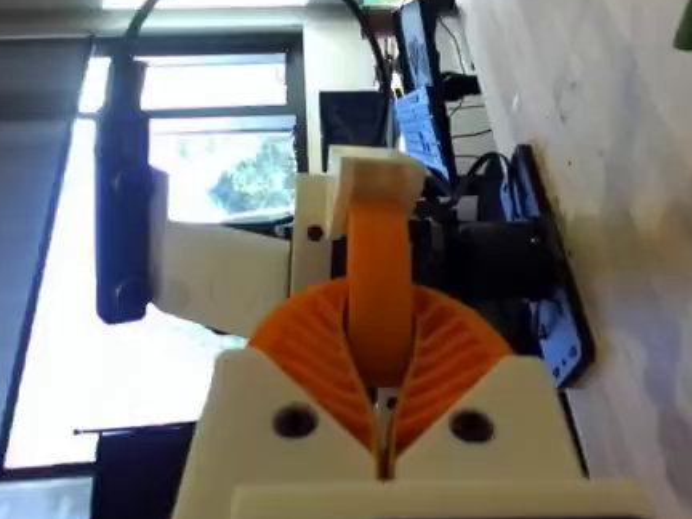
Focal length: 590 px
Relative to the camera, the surface at (x=56, y=80) sits at a depth of 2.71 m.
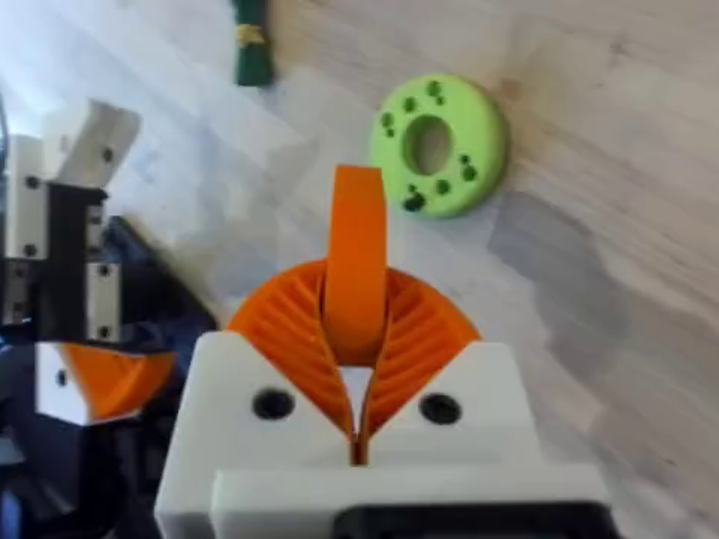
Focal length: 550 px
Relative to the camera, the surface at (x=644, y=148) sits at a depth of 0.29 m.
